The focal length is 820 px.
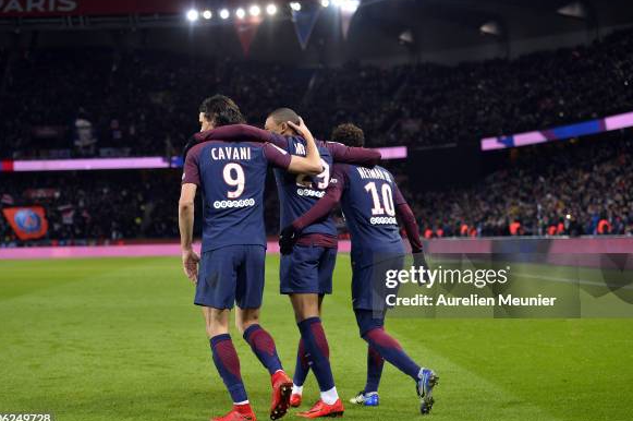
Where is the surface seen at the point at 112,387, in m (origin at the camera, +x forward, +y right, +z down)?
(7.71, -1.93, 1.67)

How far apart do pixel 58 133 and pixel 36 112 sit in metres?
2.11

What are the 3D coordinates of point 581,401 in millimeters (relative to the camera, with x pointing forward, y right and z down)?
(6796, 2203, 1591)

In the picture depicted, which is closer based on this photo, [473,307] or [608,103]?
[473,307]

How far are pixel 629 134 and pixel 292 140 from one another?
3955 centimetres

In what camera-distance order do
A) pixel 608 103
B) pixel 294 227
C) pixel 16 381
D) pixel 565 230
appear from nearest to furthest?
pixel 294 227 → pixel 16 381 → pixel 565 230 → pixel 608 103

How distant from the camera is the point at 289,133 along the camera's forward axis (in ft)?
22.0

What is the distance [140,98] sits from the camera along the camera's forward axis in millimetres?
56803

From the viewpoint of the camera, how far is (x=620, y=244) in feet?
72.5

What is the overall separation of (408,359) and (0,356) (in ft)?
18.9

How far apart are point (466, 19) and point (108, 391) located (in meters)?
49.9

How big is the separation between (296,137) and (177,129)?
48834mm

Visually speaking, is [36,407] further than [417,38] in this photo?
No

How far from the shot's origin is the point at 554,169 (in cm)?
4491

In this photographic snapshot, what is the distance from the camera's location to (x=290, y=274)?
6.41 m

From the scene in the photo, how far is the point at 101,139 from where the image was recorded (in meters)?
54.6

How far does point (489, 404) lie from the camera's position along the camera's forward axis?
6734mm

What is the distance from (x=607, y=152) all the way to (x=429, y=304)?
118ft

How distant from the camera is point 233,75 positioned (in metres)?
58.9

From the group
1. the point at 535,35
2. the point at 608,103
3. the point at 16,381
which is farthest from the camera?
the point at 535,35

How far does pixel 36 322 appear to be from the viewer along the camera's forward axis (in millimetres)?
13740

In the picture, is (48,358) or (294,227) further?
(48,358)

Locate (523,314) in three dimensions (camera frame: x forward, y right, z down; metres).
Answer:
(12.24, 3.10, 1.56)
